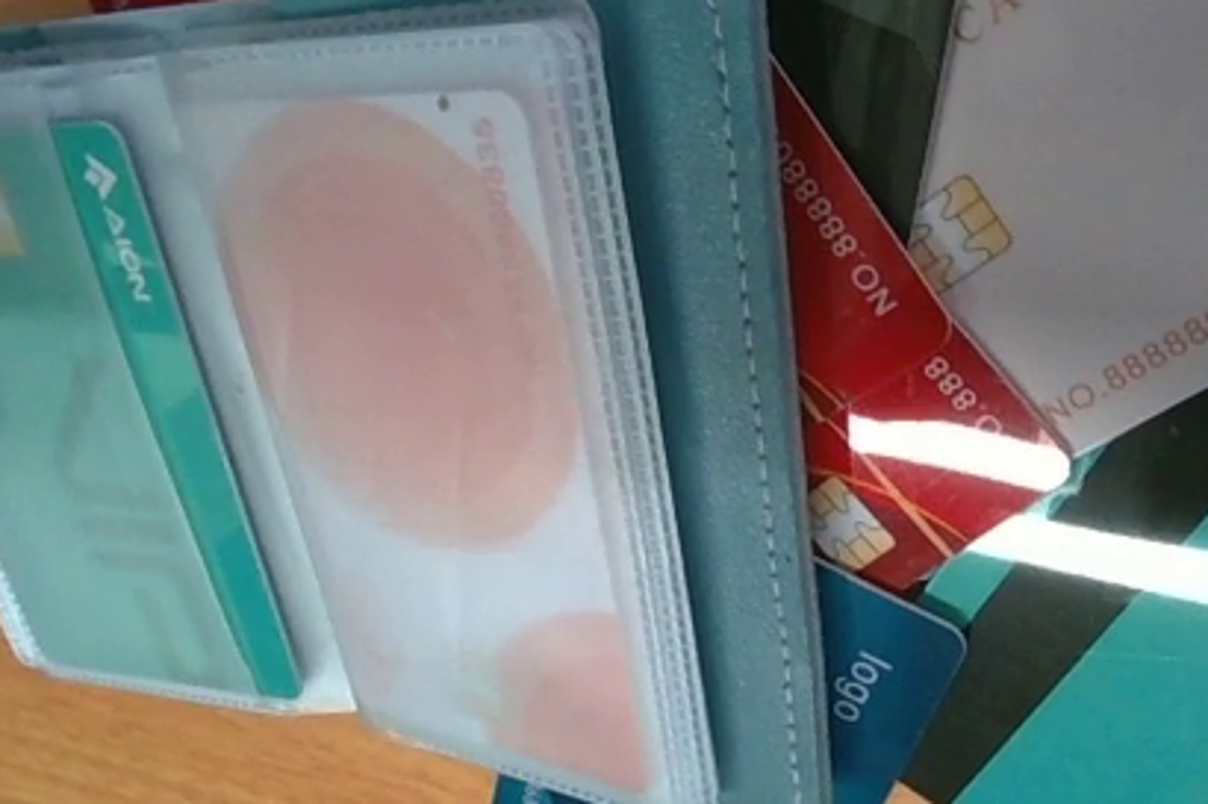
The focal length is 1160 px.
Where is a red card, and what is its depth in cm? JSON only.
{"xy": [944, 452], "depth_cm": 12.7}
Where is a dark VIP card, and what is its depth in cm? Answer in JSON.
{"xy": [858, 10], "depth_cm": 11.1}
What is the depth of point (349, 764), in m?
0.20
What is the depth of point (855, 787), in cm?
15.2
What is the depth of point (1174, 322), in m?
0.11
